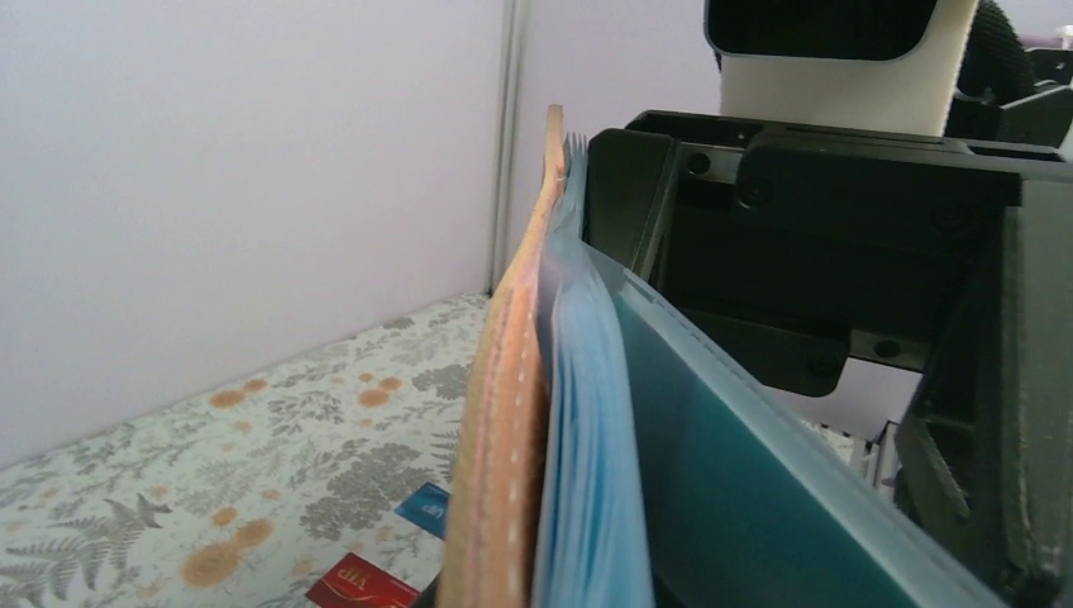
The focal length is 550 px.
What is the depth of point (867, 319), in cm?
13.7
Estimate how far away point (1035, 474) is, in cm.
6.9
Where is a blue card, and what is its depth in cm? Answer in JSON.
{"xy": [423, 506], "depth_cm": 56.3}
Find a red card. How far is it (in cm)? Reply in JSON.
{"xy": [361, 585], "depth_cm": 47.1}
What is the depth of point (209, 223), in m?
0.643
